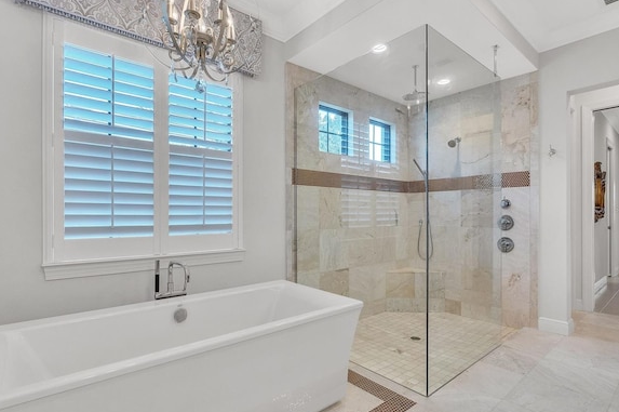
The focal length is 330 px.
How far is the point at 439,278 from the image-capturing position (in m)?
2.62

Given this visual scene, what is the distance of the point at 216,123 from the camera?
255 cm

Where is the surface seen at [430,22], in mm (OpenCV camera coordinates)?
(869, -1320, 2371)

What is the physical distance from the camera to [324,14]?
2.59 meters

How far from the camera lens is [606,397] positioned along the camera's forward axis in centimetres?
198

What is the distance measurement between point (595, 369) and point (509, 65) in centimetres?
259

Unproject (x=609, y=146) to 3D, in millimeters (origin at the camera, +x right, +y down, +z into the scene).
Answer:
(4724, -933, 5194)

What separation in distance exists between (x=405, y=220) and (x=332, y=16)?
189 centimetres

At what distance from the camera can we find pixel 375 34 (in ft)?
8.37

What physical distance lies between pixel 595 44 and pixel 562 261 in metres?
1.88

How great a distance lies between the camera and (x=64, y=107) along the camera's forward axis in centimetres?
191

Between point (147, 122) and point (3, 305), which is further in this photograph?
point (147, 122)

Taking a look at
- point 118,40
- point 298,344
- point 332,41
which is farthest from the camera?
point 332,41

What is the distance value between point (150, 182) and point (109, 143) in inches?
13.2

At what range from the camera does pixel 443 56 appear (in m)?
2.42

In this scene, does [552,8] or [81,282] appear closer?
[81,282]

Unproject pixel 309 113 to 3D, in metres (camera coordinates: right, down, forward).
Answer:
(0.00, -0.88, 3.12)

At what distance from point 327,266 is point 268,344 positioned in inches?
64.0

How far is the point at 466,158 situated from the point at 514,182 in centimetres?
81

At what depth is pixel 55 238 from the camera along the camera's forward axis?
1878 mm

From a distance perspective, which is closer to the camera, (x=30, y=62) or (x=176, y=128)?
(x=30, y=62)

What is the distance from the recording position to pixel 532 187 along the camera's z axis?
10.3ft

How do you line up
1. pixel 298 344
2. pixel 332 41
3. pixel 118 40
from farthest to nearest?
pixel 332 41, pixel 118 40, pixel 298 344
